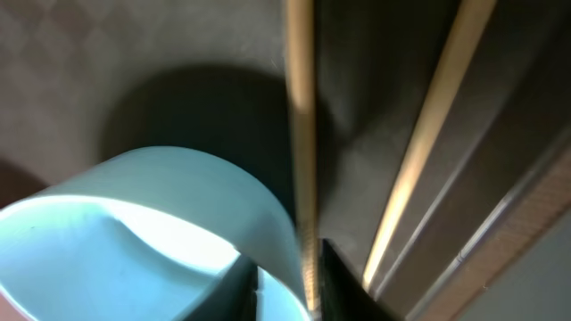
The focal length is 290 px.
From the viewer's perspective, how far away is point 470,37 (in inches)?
3.26

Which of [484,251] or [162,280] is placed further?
[162,280]

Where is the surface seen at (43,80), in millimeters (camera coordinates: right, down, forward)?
(-93, -30, 111)

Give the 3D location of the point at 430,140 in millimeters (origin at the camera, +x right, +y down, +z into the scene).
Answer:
(52, -7, 102)

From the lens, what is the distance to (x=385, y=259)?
0.139 meters

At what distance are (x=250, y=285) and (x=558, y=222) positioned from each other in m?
0.127

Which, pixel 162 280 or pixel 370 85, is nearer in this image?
pixel 370 85

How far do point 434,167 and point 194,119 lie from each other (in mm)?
92

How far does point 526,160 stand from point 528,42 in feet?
0.138

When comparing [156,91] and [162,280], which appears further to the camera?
[162,280]

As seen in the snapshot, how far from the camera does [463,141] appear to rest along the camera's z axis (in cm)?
10.1

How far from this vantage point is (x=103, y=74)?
10.6 cm

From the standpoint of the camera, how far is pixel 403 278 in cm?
14.4

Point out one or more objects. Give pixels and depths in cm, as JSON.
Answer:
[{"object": "light blue bowl", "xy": [134, 222], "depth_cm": 14.4}, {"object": "chopsticks", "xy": [299, 116], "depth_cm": 10.2}]

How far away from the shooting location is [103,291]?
13.0 centimetres

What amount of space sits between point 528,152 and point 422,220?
0.045 metres

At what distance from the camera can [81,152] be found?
0.423ft

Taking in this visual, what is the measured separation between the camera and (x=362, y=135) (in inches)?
4.14
